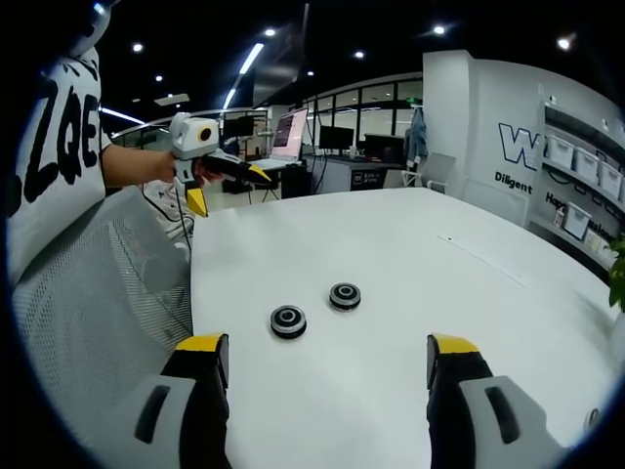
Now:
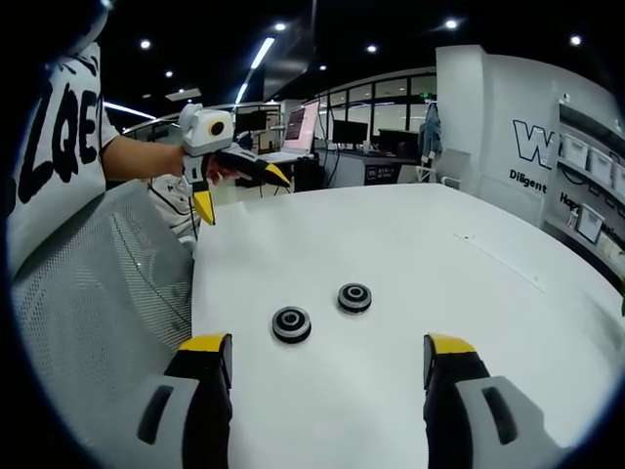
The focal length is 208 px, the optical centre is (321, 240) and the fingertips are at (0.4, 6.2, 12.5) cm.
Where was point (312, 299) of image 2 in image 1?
[305, 298]
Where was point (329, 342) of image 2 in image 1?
[323, 339]
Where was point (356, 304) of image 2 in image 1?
[347, 301]
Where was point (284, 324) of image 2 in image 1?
[281, 321]
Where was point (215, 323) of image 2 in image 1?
[212, 324]
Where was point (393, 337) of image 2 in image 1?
[382, 332]
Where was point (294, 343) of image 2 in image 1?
[290, 339]
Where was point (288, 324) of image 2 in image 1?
[285, 321]
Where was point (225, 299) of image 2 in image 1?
[221, 300]
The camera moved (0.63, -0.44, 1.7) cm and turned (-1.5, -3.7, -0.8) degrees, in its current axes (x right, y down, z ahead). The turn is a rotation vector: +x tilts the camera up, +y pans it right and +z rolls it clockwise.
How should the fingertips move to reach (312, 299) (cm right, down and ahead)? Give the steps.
Match in image 1: (305, 298)
Lens distortion: small
Corrected for the turn = (305, 298) rotated by (1.5, 3.7, 0.8) degrees = (318, 292)
Disparity in y = 292 - 299 = -7 px, too small to triangulate
Depth by eye: about 26.8 cm
Right of the camera: about -1.3 cm
Down from the camera: about 7.8 cm
Offset = (right, down, depth) - fingertips = (-1.3, 7.8, 26.8) - (0.4, 6.2, 12.5) = (-1.7, 1.6, 14.3) cm
Is that point where the fingertips would close? no
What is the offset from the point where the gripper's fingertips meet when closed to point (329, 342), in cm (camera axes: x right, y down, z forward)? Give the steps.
Match in image 1: (323, 339)
Lens distortion: small
Corrected for the turn = (323, 339) rotated by (1.5, 3.7, 0.8) degrees = (335, 333)
Disparity in y = 333 - 342 = -9 px, too small to triangulate
Depth by eye: about 20.8 cm
Right of the camera: about 0.9 cm
Down from the camera: about 11.2 cm
Offset = (right, down, depth) - fingertips = (0.9, 11.2, 20.8) - (0.4, 6.2, 12.5) = (0.5, 5.0, 8.3) cm
Is that point where the fingertips would close? no
